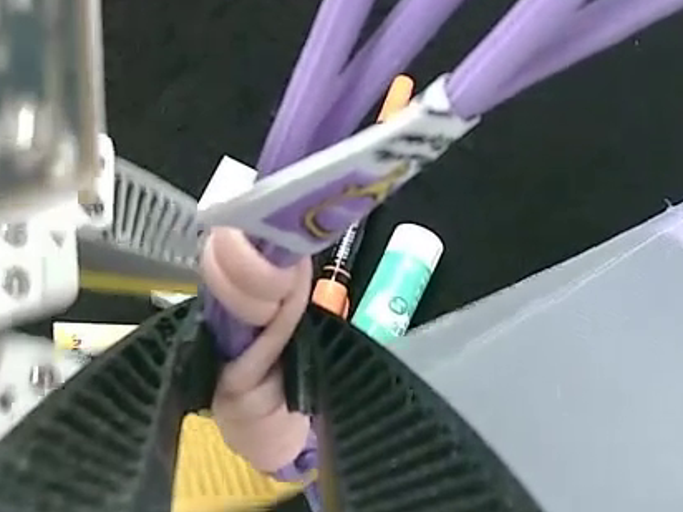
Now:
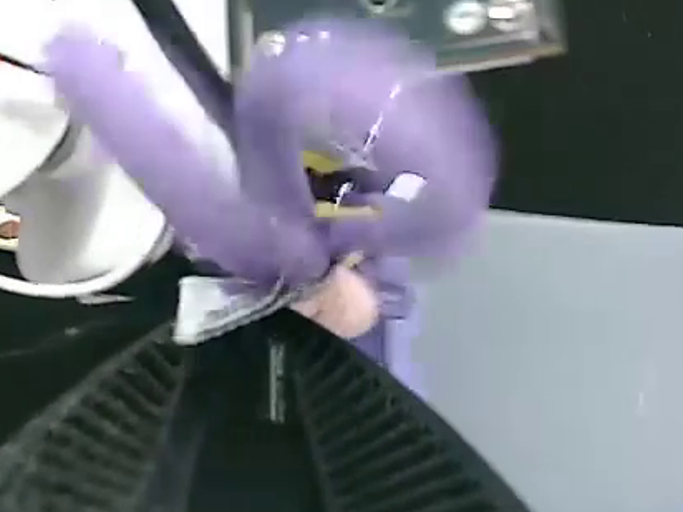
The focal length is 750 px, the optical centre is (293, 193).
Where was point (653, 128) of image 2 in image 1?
[665, 146]
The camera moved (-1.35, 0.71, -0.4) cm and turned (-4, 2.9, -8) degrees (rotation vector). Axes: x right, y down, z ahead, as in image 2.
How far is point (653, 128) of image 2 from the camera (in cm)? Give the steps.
Same point in image 1: (665, 146)
Lens distortion: small
Without the rotation = (665, 146) rotated by (4, -2.9, 8) degrees = (627, 144)
Parallax in x = 627 - 653 = -26 px
Pixels from centre = 627 - 293 = 334 px
Depth = (focal length * move right - pixels from centre * move ahead) / parallax = (750 * (-1.35) - 334 * (-0.4)) / (-26) = (-1012.5 - (-133.6)) / (-26) = -878.9 / (-26) = 33.8 cm
